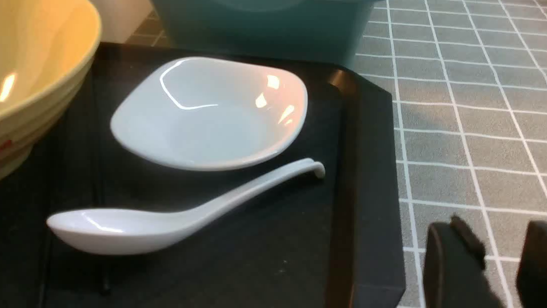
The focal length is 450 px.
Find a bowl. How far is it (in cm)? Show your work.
Location: (211, 117)
Edge pixels: (122, 102), (300, 129)
Apparent span = √((300 - 122)² + (129 - 102)²) = 180 px
Real span ≈ 12.8 cm
Distance from the camera = focal length × real span / apparent span = 450 × 12.8 / 180 = 32.0 cm
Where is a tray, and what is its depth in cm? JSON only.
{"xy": [301, 251], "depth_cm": 26.7}
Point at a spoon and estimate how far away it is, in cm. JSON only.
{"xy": [106, 231], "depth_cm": 23.6}
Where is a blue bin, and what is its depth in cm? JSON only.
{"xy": [268, 2], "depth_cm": 36.5}
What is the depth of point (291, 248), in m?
0.268
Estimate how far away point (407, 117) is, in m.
0.382
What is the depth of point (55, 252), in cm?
25.8
